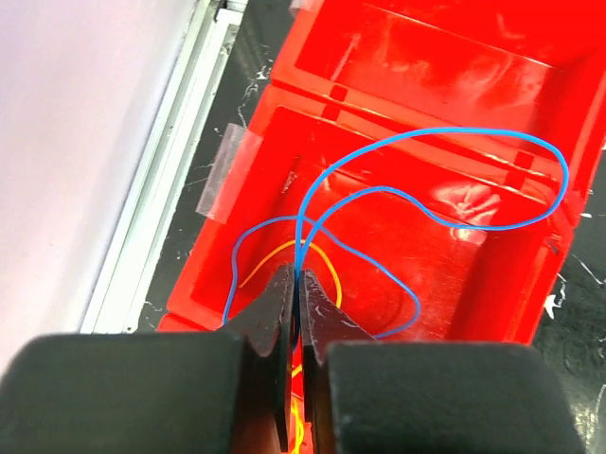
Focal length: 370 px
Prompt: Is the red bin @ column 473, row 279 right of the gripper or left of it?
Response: right

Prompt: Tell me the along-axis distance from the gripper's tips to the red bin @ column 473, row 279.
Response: 1.8 inches

